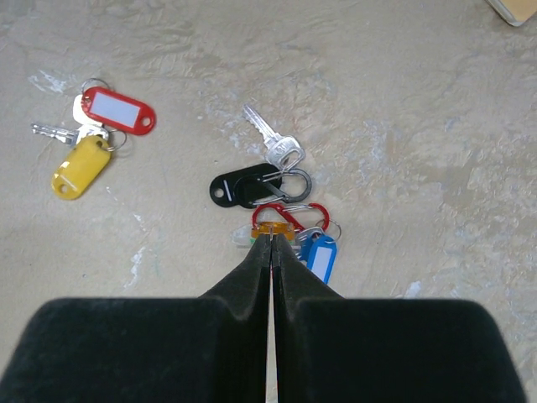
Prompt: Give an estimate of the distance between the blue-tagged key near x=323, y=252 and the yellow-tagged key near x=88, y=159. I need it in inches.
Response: 6.5

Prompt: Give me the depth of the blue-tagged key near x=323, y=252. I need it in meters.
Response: 0.216

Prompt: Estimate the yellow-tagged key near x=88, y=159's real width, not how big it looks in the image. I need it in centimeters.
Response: 2.3

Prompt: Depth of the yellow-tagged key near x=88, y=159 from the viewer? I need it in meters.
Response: 0.214

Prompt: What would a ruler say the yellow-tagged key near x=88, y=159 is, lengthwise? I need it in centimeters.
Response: 4.8

